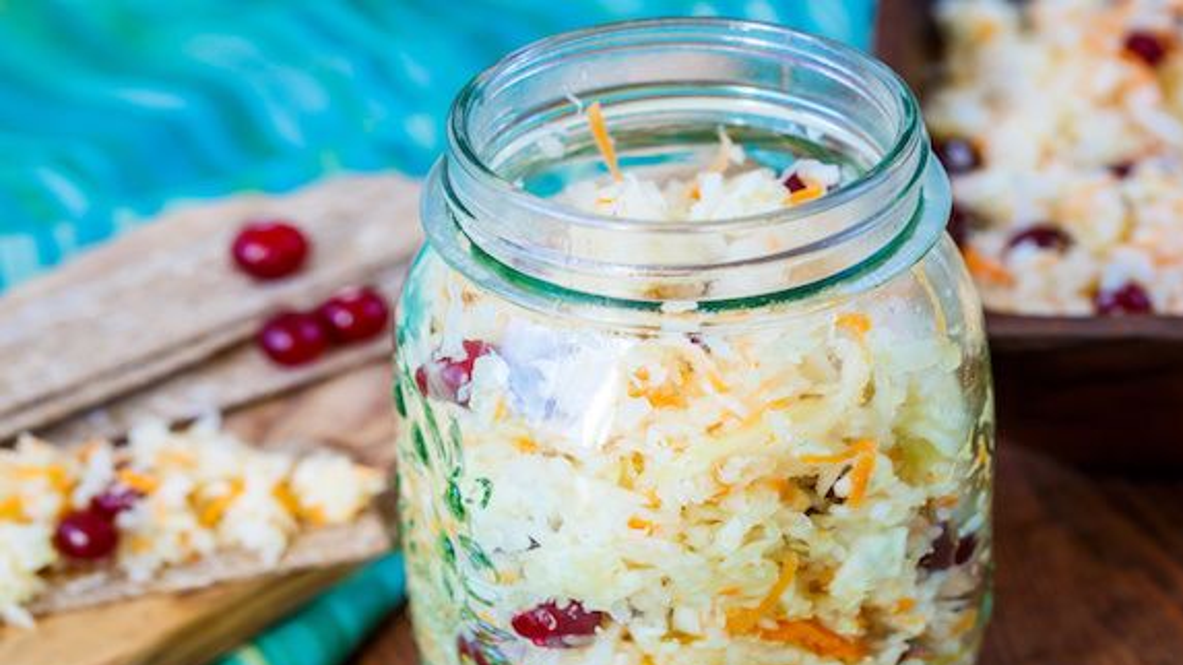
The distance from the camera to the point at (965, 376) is 43 centimetres.
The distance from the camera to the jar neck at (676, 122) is 46 centimetres.
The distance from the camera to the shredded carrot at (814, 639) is 42 centimetres.
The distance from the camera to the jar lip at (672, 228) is 39 centimetres.
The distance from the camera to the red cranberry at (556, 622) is 42 centimetres.
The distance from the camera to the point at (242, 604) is 51 centimetres.
